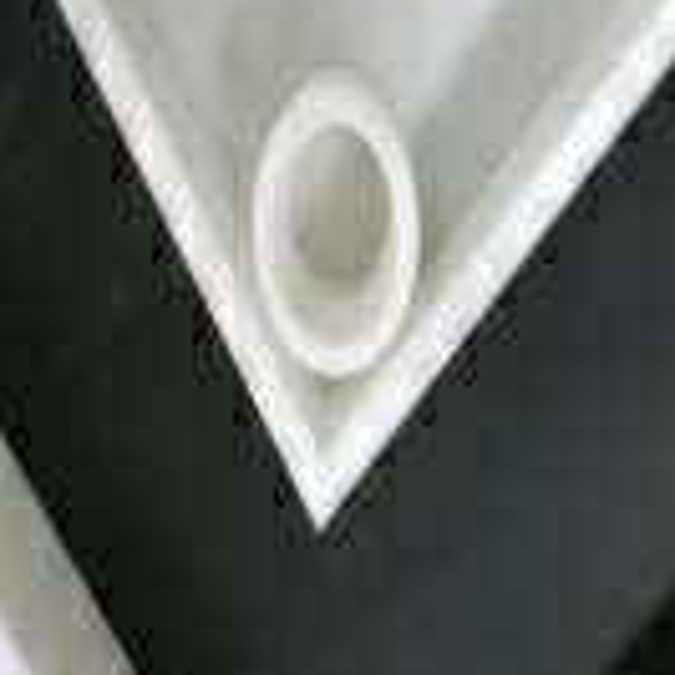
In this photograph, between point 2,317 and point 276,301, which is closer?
point 276,301

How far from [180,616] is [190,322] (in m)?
0.043

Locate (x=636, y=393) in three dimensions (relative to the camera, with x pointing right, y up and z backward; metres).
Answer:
(0.073, -0.008, -0.191)

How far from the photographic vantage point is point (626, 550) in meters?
0.196

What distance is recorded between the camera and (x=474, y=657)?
0.202 meters

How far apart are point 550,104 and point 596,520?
6.0cm

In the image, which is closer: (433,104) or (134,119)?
(134,119)

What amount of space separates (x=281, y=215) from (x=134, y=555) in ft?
0.223

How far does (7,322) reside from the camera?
0.196 m

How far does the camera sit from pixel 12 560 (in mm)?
184

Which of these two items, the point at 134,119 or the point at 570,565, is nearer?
the point at 134,119

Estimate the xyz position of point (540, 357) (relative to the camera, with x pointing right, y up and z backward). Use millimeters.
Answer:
(49, -3, -191)

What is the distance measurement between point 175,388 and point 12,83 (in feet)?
0.168

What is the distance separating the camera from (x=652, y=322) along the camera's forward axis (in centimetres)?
18.9

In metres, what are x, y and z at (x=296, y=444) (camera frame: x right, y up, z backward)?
(-0.008, -0.012, -0.166)

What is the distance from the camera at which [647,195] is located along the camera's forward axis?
0.185 metres

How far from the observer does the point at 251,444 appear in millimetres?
197

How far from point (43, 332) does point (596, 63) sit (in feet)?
0.428

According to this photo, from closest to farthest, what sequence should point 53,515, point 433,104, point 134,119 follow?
point 134,119 < point 433,104 < point 53,515

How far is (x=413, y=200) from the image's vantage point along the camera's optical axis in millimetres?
165

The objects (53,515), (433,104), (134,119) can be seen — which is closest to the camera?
(134,119)

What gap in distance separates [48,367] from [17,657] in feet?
0.133

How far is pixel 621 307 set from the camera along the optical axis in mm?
188
